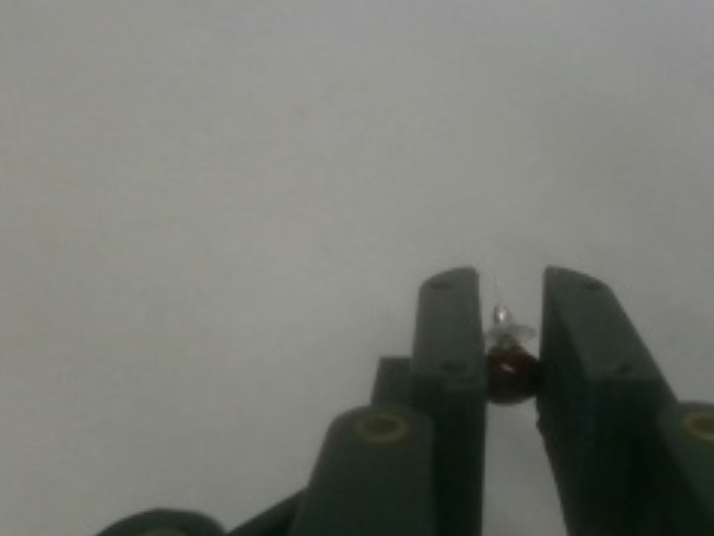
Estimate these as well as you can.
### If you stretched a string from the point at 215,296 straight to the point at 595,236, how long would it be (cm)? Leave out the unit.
8.2

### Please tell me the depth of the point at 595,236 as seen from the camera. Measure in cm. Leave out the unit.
13.4

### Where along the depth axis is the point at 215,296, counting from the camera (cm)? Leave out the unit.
14.4

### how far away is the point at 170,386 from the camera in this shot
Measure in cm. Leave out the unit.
14.0

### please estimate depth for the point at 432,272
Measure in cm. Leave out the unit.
13.7

